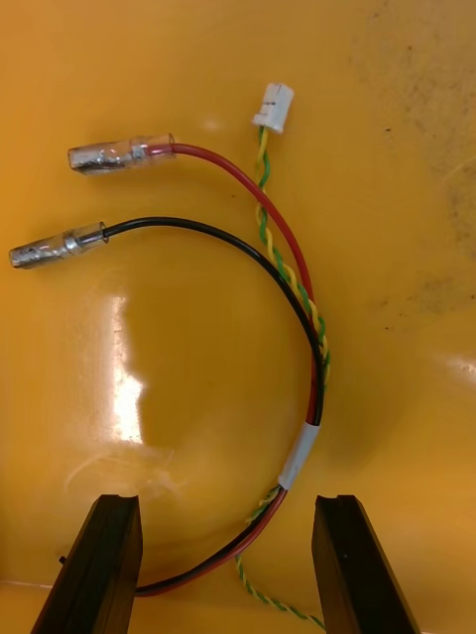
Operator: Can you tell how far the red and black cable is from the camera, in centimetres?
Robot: Around 12.5 centimeters
